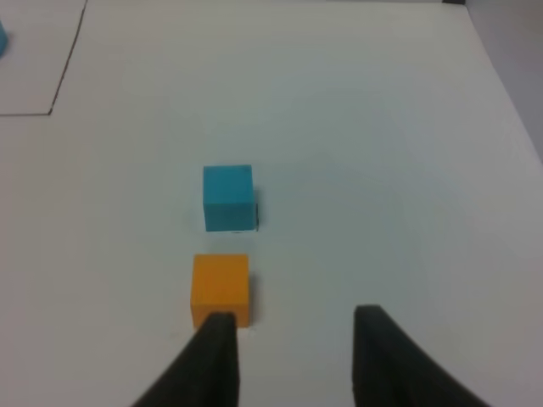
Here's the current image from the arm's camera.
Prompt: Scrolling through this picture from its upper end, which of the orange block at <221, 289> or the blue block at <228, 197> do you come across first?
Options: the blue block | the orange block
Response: the blue block

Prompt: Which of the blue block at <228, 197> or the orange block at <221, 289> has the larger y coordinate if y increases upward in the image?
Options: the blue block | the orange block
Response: the blue block

